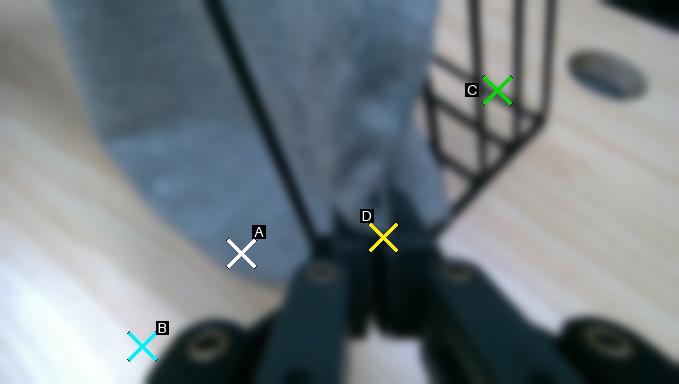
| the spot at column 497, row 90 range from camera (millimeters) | 219 |
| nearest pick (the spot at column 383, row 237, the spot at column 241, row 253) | spot at column 383, row 237 |
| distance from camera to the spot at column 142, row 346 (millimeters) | 127 |
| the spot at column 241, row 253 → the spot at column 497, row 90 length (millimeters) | 184 |
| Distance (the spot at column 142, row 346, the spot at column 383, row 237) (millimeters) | 104 |
